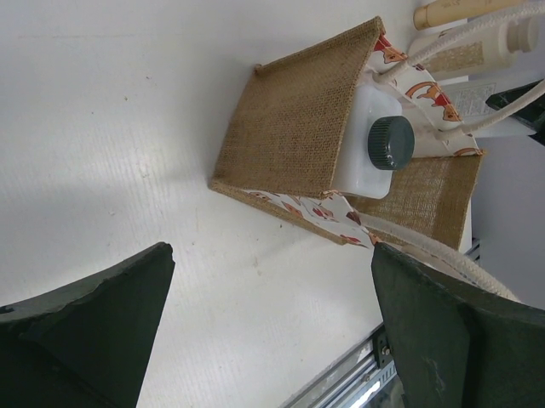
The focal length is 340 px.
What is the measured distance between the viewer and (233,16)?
0.33m

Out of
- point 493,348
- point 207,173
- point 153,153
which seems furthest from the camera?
point 207,173

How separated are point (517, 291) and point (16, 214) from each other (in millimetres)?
894

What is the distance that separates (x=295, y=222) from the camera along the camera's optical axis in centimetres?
39.8

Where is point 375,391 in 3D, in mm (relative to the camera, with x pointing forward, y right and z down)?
(562, 175, 313)

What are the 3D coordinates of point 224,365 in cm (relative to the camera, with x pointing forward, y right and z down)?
(36.7, -5.4, 17.4)

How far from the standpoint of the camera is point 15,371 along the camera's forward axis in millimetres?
63

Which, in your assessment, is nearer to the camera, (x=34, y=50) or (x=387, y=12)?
(x=34, y=50)

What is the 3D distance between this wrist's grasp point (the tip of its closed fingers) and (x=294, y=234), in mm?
261

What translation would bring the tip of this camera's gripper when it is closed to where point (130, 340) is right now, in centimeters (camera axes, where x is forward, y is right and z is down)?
(-4.1, -4.7, 2.6)

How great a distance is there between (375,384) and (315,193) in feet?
1.59

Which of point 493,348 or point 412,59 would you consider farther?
point 412,59

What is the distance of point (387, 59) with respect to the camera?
0.26m

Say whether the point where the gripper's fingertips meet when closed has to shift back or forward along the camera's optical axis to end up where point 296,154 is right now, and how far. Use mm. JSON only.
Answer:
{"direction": "forward", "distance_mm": 102}

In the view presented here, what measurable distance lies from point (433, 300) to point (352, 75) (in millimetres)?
183

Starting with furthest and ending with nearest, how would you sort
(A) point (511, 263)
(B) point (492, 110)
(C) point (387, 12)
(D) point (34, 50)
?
(A) point (511, 263), (C) point (387, 12), (B) point (492, 110), (D) point (34, 50)

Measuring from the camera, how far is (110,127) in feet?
0.89

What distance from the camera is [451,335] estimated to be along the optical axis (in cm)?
7.8

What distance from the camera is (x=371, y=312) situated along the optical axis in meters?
0.53

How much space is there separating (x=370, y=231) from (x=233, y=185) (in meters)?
0.13

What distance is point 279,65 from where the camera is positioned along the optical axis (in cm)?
31.3

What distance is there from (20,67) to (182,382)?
12.19 inches

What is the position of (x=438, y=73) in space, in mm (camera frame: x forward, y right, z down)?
(485, 243, -197)

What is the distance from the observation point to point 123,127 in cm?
27.8

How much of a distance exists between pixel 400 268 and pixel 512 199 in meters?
0.72

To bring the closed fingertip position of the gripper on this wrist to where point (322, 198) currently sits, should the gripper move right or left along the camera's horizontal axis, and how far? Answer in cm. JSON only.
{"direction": "right", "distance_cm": 3.2}

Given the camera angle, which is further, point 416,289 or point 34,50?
point 34,50
